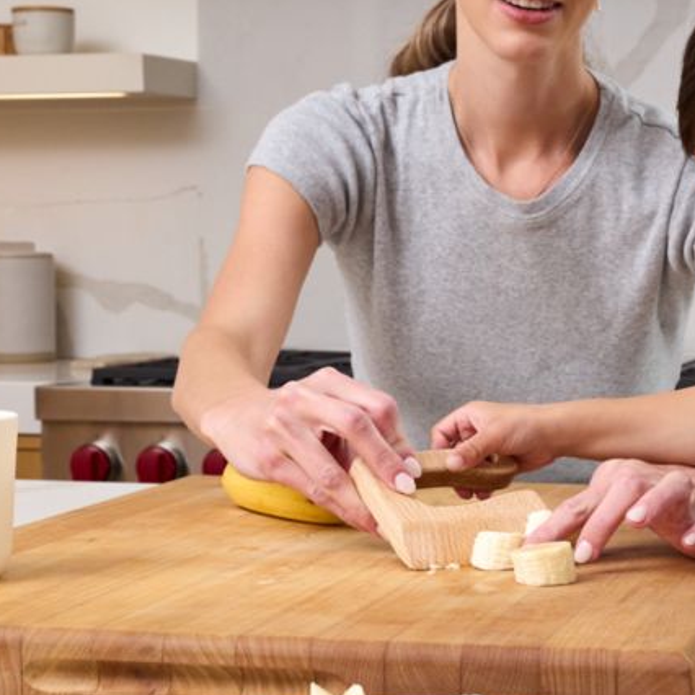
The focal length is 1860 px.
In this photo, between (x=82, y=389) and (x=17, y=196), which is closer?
(x=82, y=389)

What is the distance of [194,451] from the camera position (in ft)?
9.41

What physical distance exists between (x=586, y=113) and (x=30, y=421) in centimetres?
135

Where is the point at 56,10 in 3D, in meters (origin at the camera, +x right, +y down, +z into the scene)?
(-0.52, -0.60, 3.34)

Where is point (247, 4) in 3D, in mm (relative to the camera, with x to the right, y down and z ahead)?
(-185, -633, 3442)

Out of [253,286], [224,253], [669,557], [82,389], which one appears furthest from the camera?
[224,253]

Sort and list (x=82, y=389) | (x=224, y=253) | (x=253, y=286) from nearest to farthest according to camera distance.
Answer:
(x=253, y=286)
(x=82, y=389)
(x=224, y=253)

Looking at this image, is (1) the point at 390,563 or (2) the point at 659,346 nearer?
(1) the point at 390,563

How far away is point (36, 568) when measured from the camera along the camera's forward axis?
49.0 inches

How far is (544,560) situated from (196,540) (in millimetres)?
310

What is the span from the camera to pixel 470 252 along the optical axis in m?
1.91

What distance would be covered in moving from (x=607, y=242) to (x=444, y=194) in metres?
0.17

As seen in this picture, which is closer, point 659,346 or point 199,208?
point 659,346

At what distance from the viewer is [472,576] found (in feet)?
3.93

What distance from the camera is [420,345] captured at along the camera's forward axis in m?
1.92

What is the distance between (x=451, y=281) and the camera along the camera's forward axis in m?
1.91

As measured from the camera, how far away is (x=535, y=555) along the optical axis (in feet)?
3.76

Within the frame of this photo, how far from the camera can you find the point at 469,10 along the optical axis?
6.07 ft

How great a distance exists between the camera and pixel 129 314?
3543 mm

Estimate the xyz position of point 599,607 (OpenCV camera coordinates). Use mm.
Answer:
(147, 152, 1080)

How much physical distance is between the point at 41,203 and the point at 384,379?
69.9 inches

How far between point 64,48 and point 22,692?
8.04 feet

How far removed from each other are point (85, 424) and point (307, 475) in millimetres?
1611
